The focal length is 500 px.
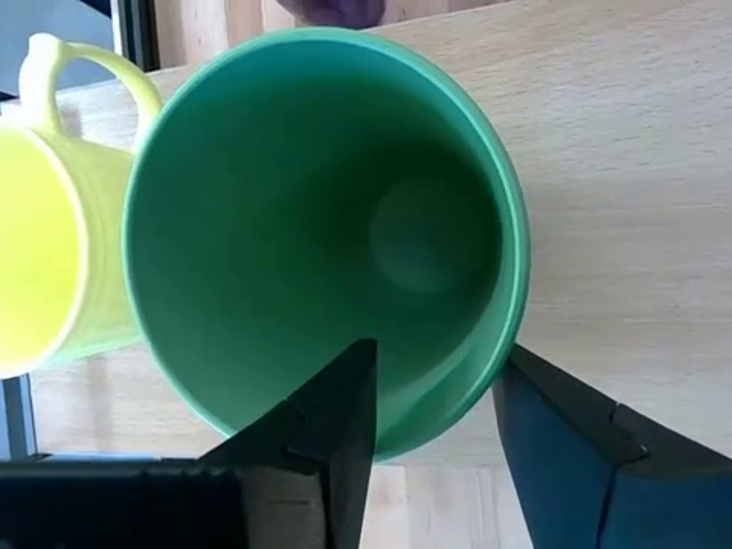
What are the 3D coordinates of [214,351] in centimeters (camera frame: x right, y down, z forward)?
(-3.5, 1.8, 11.8)

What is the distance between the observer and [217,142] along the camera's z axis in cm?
11.9

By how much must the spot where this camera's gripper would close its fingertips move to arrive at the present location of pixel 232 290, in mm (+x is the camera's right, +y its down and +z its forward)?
(-53, -16, 25)

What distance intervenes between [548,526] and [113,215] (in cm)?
16.4

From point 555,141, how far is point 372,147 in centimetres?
8.7

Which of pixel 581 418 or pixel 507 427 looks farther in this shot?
pixel 507 427

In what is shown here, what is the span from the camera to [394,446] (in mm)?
95

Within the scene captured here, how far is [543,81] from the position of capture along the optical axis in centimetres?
19.5

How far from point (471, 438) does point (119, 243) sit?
0.161 m

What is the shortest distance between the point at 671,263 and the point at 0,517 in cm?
21.0

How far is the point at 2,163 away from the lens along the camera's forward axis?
0.186 metres

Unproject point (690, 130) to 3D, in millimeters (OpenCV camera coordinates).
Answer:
(124, -55, 180)

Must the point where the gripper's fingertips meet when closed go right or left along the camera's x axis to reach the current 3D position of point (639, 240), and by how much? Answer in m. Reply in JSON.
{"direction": "right", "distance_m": 0.091}

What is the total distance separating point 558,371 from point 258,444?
54 millimetres

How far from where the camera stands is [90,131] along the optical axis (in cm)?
26.4

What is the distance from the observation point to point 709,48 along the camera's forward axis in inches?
6.95

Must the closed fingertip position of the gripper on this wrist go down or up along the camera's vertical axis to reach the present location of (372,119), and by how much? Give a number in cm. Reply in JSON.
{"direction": "up", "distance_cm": 6.2}

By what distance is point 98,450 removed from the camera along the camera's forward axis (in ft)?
0.913

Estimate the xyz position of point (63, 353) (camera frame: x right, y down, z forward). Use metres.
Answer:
(-0.103, 0.027, 0.175)

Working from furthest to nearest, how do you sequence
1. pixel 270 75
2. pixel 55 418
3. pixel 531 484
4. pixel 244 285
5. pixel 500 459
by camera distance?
1. pixel 55 418
2. pixel 500 459
3. pixel 244 285
4. pixel 270 75
5. pixel 531 484

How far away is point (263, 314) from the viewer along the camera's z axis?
0.138 m

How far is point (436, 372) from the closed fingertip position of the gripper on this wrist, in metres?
0.017

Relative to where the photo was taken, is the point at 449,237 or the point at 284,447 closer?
the point at 284,447

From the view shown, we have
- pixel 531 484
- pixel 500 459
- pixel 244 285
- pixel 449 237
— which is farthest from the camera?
pixel 500 459

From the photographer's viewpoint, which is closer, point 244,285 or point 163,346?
point 163,346

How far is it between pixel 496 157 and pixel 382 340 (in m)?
0.087

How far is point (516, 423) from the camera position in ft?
0.291
